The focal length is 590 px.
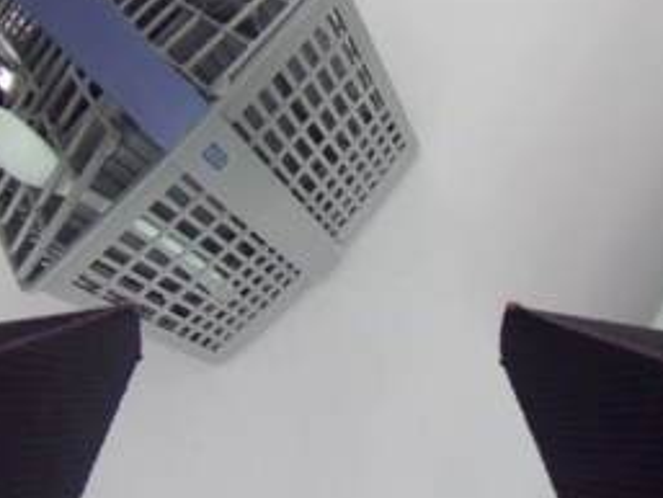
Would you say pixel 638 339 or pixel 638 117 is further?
pixel 638 117

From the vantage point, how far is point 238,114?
17.7cm

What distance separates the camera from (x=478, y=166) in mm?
260

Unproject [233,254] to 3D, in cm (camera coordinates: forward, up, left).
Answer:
(22.0, -0.2, 3.7)

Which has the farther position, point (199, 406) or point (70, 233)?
point (199, 406)

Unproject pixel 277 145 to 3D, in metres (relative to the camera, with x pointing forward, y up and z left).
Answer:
(0.201, 0.036, 0.019)

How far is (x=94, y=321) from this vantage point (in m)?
0.086

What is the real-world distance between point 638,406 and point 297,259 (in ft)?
0.599

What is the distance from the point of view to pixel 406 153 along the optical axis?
0.861 feet

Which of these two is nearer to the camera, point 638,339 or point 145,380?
point 638,339

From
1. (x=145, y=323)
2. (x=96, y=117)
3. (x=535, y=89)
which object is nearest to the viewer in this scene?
(x=96, y=117)

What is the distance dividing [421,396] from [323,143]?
0.107m

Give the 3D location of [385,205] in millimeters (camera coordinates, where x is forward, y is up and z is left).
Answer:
(270, 20, -25)

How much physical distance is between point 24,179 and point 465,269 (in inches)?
6.84

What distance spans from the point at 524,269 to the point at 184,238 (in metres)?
0.135

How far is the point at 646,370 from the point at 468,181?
0.201 meters

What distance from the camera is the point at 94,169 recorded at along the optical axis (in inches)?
6.21

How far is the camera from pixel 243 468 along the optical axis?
246mm

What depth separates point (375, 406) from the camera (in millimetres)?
236

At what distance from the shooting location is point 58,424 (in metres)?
0.073

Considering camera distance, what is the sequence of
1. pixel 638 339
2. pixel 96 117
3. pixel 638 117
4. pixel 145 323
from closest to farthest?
pixel 638 339 → pixel 96 117 → pixel 145 323 → pixel 638 117

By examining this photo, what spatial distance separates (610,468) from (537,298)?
0.163 m

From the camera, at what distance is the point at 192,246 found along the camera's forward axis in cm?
20.1
